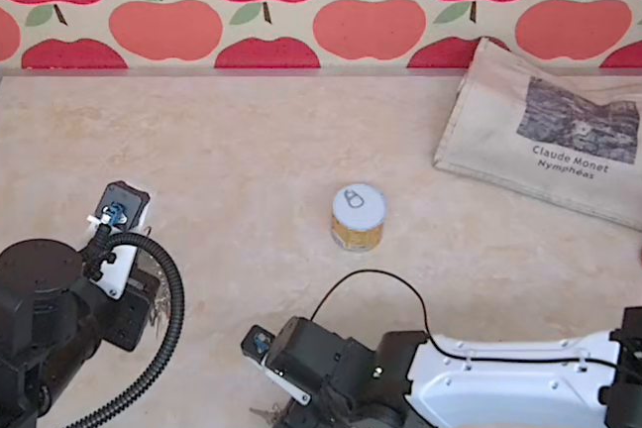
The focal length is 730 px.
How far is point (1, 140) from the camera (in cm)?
116.1
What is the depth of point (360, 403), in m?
0.647
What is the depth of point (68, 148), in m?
1.147
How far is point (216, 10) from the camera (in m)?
1.194
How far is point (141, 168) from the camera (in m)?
1.112
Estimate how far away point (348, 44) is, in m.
1.248
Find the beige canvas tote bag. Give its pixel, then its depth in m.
(501, 123), 1.060 m
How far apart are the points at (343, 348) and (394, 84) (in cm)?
63.6
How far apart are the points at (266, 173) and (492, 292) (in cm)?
37.1
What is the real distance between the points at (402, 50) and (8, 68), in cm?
69.4
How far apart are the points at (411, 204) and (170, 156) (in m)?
0.377
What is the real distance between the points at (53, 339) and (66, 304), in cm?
2.8
